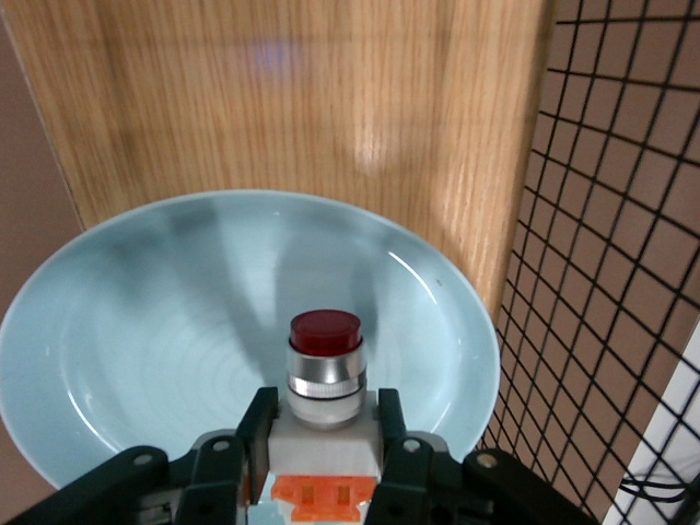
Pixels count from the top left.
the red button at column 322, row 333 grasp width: 0.022 m
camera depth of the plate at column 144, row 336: 0.160 m
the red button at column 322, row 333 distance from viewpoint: 0.133 m
